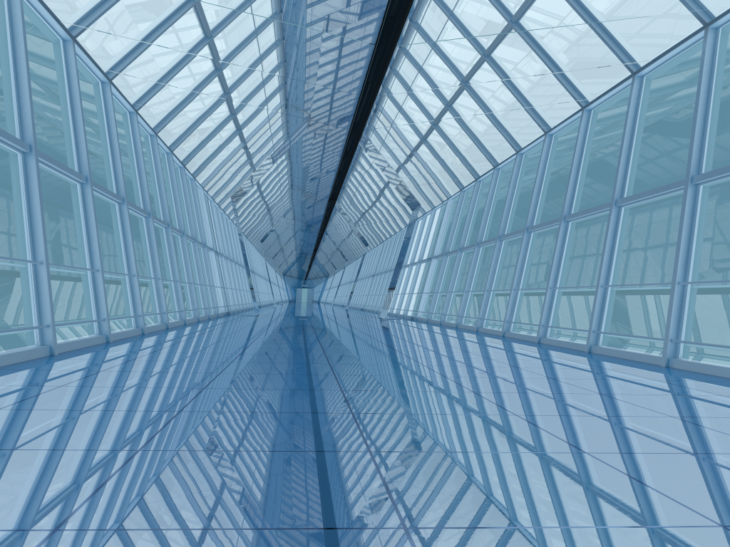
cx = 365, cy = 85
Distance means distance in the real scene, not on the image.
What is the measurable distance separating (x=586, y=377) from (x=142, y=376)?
403 centimetres

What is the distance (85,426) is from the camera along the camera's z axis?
120 inches

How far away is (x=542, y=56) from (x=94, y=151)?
2510 centimetres

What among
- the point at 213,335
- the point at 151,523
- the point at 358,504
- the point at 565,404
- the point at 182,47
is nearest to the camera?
the point at 151,523

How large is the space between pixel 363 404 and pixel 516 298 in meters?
9.86

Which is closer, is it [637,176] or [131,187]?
[131,187]

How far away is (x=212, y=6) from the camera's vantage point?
288 inches

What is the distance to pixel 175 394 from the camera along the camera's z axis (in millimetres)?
4129

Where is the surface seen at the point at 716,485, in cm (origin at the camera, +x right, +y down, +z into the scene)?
(136, 155, 234)

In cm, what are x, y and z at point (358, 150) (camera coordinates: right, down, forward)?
(-13, 136, 1260)

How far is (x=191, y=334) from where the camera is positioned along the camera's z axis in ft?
34.3

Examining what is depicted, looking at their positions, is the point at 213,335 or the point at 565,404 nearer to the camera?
the point at 565,404

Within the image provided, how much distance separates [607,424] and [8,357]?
5106mm

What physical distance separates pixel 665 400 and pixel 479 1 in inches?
156

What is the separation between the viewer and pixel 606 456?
9.02ft

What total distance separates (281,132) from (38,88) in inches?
1039

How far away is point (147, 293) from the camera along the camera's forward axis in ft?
73.2

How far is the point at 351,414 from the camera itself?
11.8 ft

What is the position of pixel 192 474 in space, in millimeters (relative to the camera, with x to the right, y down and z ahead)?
(-653, 1478, 2290)

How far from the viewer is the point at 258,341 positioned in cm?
923

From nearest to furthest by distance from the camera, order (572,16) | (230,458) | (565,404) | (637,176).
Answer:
(230,458)
(565,404)
(572,16)
(637,176)

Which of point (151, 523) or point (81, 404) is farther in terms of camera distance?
point (81, 404)

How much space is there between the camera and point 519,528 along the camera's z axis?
1843 mm
